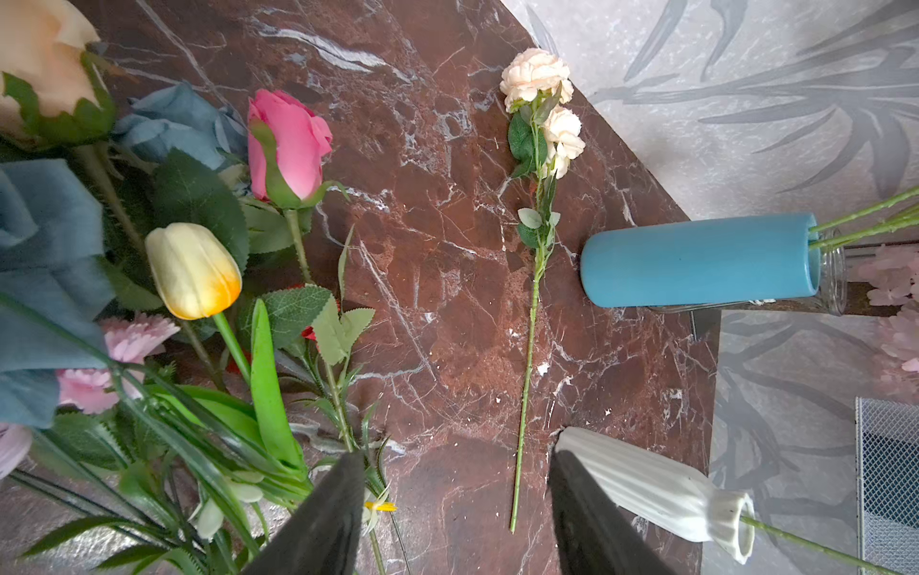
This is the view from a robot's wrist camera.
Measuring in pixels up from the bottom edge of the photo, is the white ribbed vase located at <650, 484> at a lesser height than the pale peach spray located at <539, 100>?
Yes
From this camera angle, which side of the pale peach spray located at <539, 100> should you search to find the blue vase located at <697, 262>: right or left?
Right
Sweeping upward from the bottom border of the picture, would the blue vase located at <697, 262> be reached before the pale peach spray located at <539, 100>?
Yes
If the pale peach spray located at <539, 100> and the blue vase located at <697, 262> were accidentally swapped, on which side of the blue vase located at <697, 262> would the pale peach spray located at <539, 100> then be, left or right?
Right
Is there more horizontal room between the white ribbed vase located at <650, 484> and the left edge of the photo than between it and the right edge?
Yes
